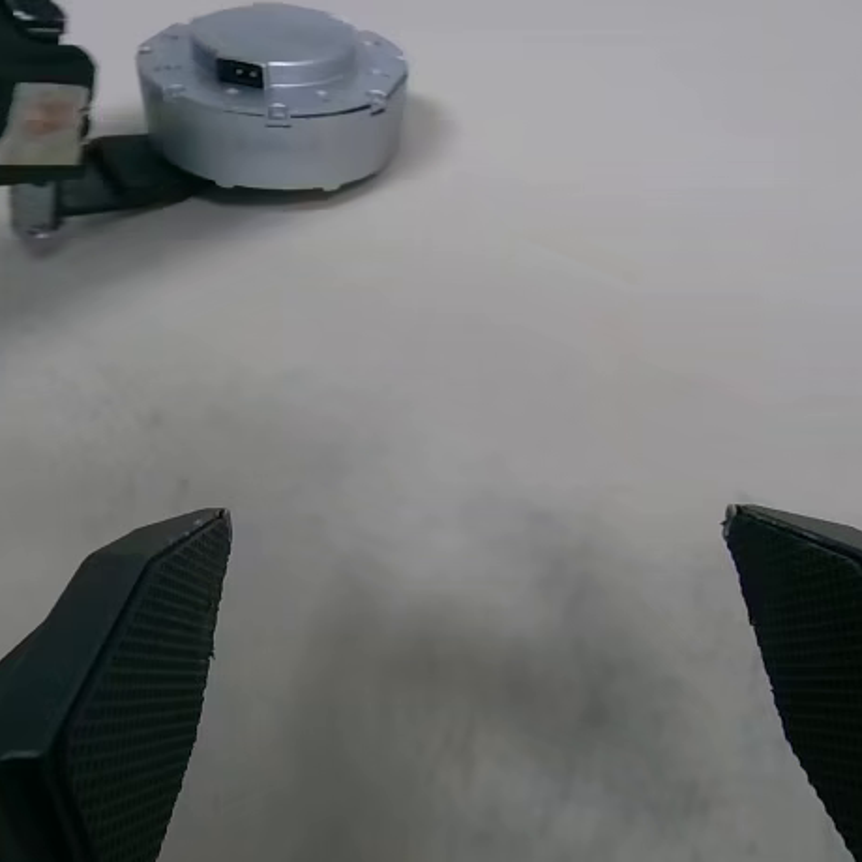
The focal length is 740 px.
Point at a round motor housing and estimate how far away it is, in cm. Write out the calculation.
Location: (267, 94)
Endpoints: (145, 97), (403, 97)
Apparent span = 403 - 145 = 258 px
Real span ≈ 8.1 cm
Distance from the camera = focal length × real span / apparent span = 740 × 8.1 / 258 = 23.2 cm
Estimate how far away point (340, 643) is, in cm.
13.7
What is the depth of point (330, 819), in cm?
11.6
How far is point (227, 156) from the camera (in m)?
0.225
